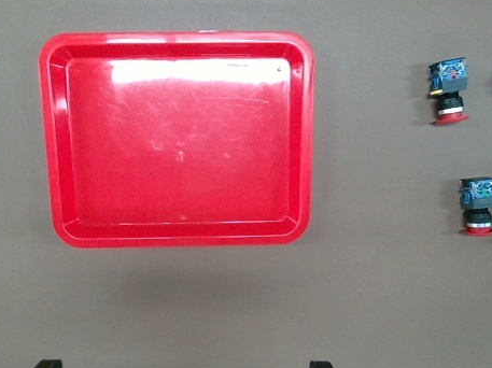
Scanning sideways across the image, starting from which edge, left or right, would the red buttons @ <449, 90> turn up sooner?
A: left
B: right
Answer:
B
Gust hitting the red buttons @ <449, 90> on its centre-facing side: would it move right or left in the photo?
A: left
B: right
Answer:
B
